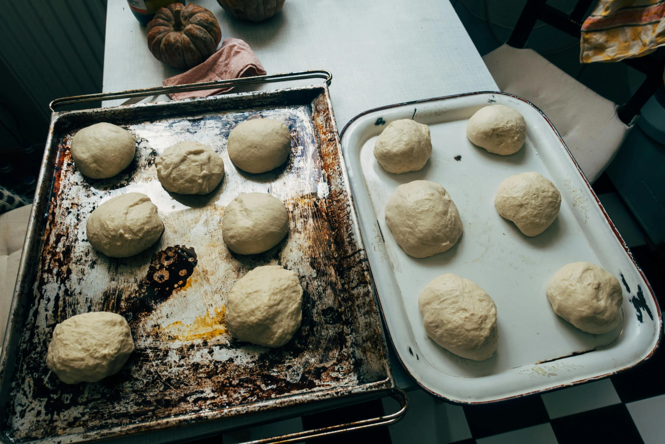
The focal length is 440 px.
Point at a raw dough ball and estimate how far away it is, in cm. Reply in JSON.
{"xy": [90, 347], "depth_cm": 47.8}
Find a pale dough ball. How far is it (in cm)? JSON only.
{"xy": [459, 317], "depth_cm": 52.1}
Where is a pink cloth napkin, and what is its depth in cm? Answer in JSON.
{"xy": [219, 69], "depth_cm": 71.3}
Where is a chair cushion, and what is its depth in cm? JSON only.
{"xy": [562, 106], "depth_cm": 78.7}
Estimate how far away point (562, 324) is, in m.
0.562
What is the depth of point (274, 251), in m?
0.579
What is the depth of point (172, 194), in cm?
60.5
